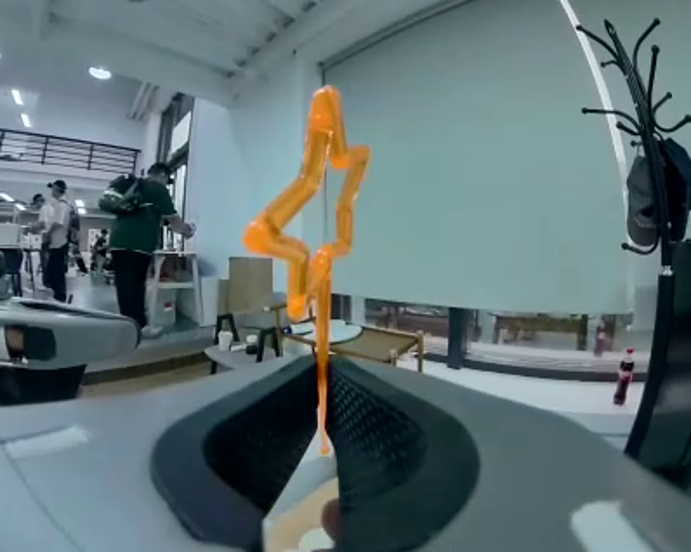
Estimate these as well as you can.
Which has more distance from the camera: the point at column 443, row 328 or the point at column 169, row 327?
=> point at column 169, row 327
Which has the larger depth value, the point at column 486, row 202 or the point at column 481, row 320?
=> point at column 481, row 320
Which one is more distant from the lens: the point at column 523, row 365 or the point at column 528, row 195?
=> point at column 523, row 365
Camera-to-point at column 467, row 351 range? Report lengths in meters. Roughly is fine.
=> 1.4
Please compute the straight-line distance between the point at column 486, row 202 and the point at column 481, row 320. Report lengths in meters. Roughly is fine.
=> 0.6
